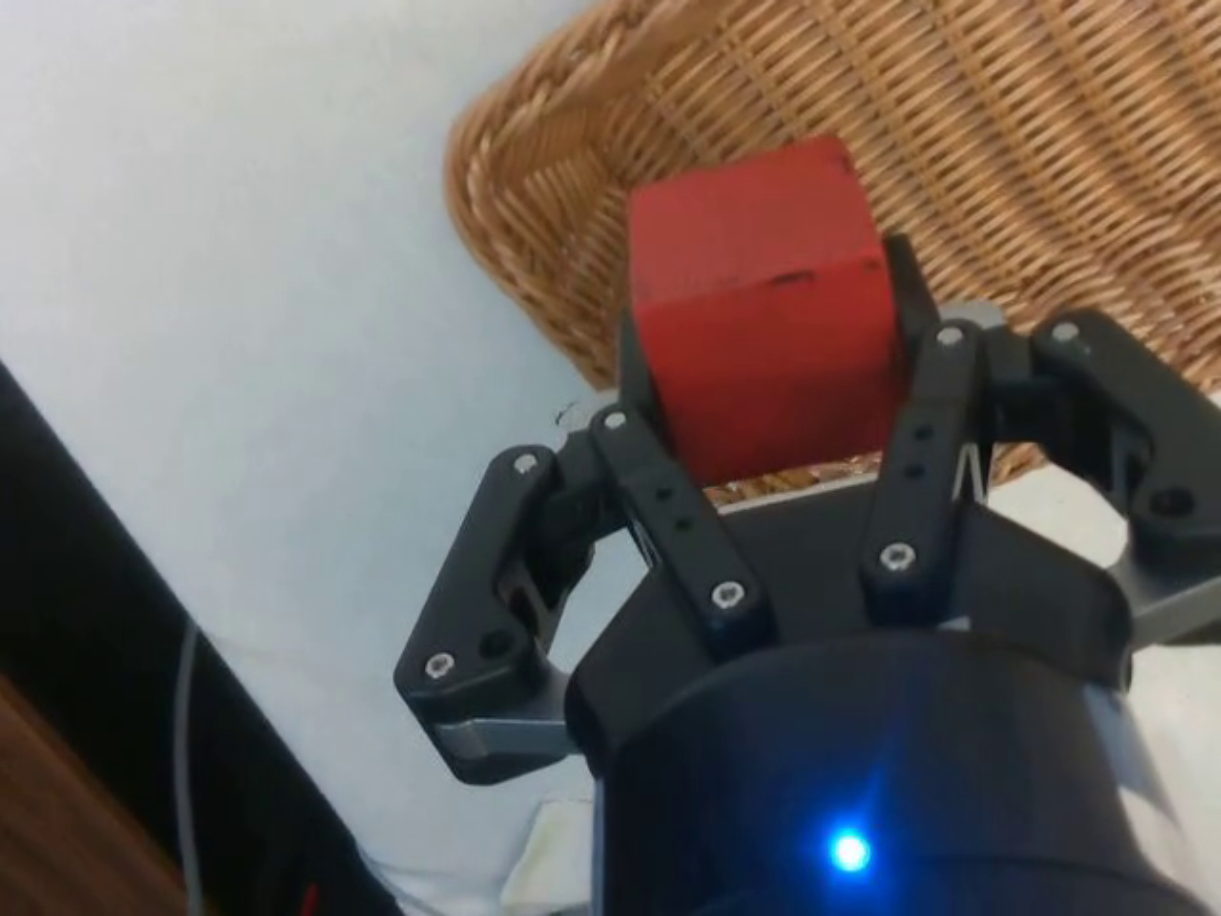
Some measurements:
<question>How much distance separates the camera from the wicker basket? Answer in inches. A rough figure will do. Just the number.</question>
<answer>14</answer>
